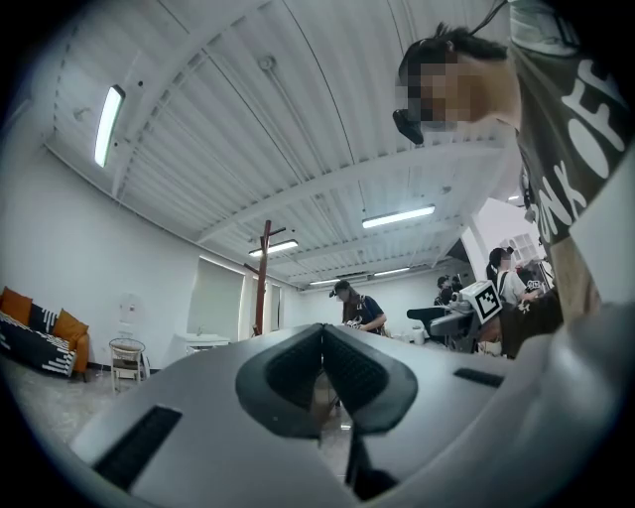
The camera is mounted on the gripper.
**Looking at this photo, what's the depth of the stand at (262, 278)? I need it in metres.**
0.67 metres

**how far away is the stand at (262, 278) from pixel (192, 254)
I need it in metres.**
3.39 metres

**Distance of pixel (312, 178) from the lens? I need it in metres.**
1.88 metres

